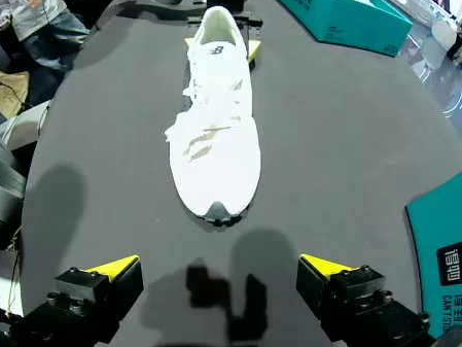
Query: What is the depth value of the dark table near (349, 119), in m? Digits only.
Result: 0.306
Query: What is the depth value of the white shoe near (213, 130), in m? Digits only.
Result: 0.217
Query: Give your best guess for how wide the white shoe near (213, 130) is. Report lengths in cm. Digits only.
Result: 8.6
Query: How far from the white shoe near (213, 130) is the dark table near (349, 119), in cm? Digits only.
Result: 24.4
